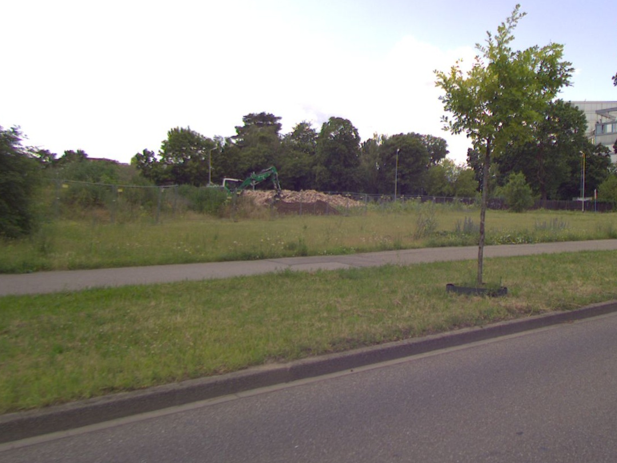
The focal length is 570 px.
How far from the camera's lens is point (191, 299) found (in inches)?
328

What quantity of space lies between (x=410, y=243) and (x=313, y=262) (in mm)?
4752

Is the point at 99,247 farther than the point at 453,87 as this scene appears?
Yes

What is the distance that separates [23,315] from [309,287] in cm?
396

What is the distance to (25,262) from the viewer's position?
11.5m

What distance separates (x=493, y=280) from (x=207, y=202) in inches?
1226

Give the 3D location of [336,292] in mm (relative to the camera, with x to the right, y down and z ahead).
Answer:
(455, 892, 8756)

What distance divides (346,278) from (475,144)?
3312 mm

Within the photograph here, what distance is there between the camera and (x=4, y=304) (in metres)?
7.97

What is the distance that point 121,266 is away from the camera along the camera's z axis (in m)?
12.3

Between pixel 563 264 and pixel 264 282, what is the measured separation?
7473 millimetres

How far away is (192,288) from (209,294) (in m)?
0.72

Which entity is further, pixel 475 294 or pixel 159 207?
pixel 159 207

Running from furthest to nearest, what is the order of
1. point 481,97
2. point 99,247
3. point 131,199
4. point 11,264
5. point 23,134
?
point 131,199, point 23,134, point 99,247, point 11,264, point 481,97

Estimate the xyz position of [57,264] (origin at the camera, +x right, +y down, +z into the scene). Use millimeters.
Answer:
(-4823, 607, 11795)

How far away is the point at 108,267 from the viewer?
12224 mm

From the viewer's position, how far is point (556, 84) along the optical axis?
8728 millimetres

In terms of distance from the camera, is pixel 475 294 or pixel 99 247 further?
pixel 99 247

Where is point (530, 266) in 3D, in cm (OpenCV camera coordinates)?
(507, 77, 1245)

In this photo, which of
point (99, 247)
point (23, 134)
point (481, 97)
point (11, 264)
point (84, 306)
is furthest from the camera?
point (23, 134)

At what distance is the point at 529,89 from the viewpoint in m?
8.13

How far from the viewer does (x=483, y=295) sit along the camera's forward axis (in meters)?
8.19

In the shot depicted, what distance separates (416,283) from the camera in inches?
382
